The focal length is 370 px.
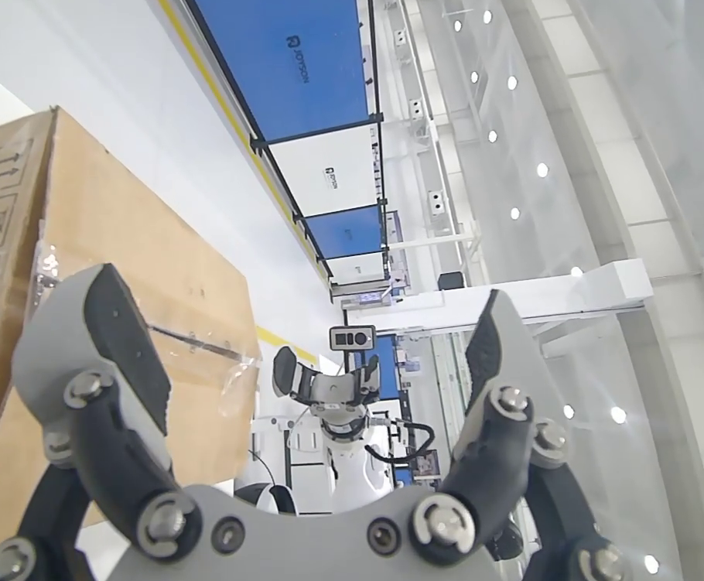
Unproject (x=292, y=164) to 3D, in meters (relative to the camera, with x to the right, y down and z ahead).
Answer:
(-0.573, -1.227, 3.504)

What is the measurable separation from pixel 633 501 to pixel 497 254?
12.954 ft

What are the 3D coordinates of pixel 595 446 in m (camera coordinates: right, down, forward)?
(3.527, 2.268, 5.728)

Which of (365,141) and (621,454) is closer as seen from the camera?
(365,141)

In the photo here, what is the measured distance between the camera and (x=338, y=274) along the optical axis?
20.001 feet

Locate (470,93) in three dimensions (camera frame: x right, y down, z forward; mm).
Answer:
(2204, -3664, 6960)

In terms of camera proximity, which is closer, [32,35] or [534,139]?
[32,35]

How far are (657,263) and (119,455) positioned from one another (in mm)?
6716

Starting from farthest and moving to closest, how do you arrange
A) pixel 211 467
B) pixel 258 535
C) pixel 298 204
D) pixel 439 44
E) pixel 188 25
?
pixel 439 44 > pixel 298 204 > pixel 188 25 > pixel 211 467 > pixel 258 535

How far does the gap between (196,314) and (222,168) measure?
2.384 meters

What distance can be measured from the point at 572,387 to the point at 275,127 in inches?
232.95

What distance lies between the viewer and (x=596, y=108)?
522.2 centimetres

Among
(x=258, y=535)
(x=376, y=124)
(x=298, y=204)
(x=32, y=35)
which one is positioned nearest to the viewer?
(x=258, y=535)

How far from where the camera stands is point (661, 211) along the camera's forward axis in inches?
204.15

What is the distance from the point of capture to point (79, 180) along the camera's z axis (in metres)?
0.207

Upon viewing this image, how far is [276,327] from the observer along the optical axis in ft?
11.097

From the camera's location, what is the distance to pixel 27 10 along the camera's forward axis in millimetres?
968

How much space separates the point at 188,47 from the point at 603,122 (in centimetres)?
548.9

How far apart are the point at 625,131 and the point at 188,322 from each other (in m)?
6.624

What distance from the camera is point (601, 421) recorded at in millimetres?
5722

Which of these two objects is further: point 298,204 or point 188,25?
point 298,204

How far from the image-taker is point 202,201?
2.083 meters

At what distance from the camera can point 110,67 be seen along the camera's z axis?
135.9cm
